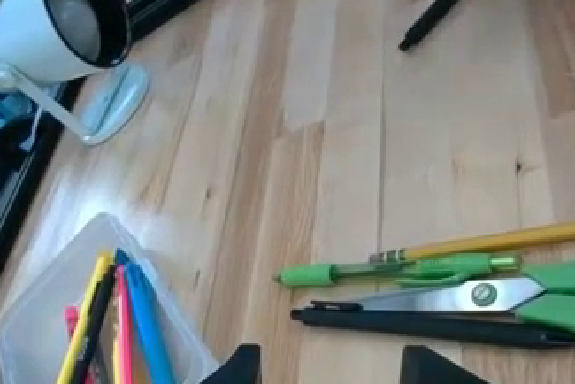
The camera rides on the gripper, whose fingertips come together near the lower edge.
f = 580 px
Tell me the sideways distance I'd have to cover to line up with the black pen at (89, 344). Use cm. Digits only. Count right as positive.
-14.3
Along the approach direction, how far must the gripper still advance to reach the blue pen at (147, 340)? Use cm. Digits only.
23.0
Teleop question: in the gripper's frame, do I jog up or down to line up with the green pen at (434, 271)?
down
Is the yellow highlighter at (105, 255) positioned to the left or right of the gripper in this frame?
left
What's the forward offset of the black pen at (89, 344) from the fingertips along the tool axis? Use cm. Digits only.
25.2
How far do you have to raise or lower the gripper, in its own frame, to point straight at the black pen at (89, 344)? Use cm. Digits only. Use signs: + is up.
-12.0
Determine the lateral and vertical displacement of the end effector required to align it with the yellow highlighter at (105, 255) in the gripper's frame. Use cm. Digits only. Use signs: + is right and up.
-15.1, -8.2
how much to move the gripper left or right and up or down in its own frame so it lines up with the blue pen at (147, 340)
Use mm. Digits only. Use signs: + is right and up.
-97, -106
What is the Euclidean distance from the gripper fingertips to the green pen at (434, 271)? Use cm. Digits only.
17.3
